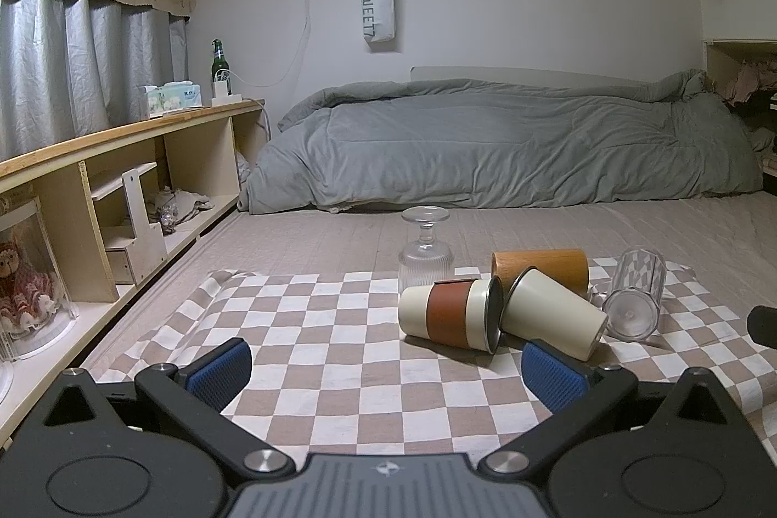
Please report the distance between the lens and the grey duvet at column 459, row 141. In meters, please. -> Around 1.173 meters.
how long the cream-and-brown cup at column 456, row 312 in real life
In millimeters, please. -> Around 112 millimeters.
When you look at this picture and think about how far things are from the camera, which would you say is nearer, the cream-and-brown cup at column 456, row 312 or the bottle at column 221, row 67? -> The cream-and-brown cup.
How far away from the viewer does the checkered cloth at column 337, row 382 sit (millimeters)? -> Around 400 millimeters.
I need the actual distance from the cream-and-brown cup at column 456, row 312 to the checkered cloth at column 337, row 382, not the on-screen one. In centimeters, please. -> Around 14.1 centimeters.
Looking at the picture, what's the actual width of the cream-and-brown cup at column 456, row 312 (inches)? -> Around 2.8 inches.
